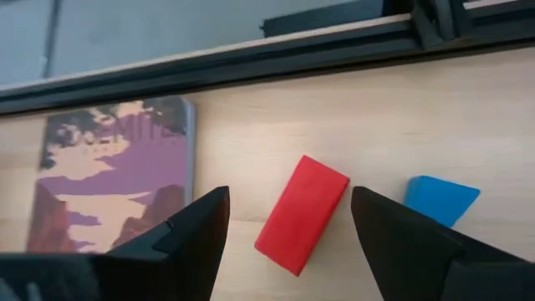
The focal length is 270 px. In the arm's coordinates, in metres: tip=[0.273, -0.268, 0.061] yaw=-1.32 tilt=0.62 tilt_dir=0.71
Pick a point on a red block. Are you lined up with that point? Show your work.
Red block: at (303, 212)
Spot straight below the gripper: (307, 195)
Offset right in the picture ~ -0.002 m
Offset up in the picture ~ -0.010 m
Picture right, in the arm's axes = (cos(yaw), sin(yaw)) = (cos(-1.32), sin(-1.32)) = (0.248, -0.969)
Picture up, in the arm's axes = (-sin(yaw), cos(yaw)) = (0.969, 0.248)
Move = offset right * picture right + offset up * picture up = -0.002 * (0.248, -0.969) + (-0.010) * (0.969, 0.248) = (-0.010, -0.001) m
Target = tip + move = (0.273, -0.268) + (-0.010, -0.001) = (0.263, -0.269) m
Distance to move = sqrt((-0.010)**2 + (-0.001)**2) = 0.010 m
Lined up (within 0.02 m)? 0.010 < 0.02, so yes
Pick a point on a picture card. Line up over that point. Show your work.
Picture card: at (113, 170)
Spot straight below the gripper: (307, 195)
Offset right in the picture ~ -0.155 m
Offset up in the picture ~ 0.019 m
Picture right, in the arm's axes = (cos(yaw), sin(yaw)) = (cos(-1.32), sin(-1.32)) = (0.248, -0.969)
Picture up, in the arm's axes = (-sin(yaw), cos(yaw)) = (0.969, 0.248)
Move = offset right * picture right + offset up * picture up = -0.155 * (0.248, -0.969) + 0.019 * (0.969, 0.248) = (-0.020, 0.155) m
Target = tip + move = (0.273, -0.268) + (-0.020, 0.155) = (0.253, -0.113) m
Distance to move = sqrt((-0.020)**2 + 0.155**2) = 0.156 m
Already lined up (within 0.02 m)? 0.156 >= 0.02, so no
